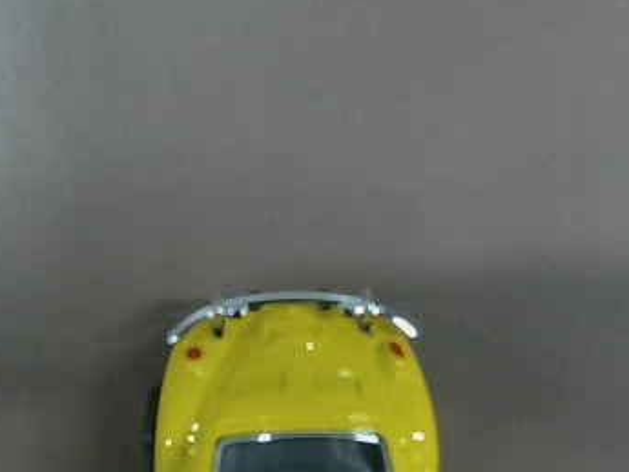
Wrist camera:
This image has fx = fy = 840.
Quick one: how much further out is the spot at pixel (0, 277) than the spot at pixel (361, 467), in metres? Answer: 0.027
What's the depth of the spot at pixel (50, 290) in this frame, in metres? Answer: 0.156
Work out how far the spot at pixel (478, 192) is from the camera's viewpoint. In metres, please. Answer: 0.160
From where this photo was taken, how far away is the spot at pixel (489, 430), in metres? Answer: 0.164
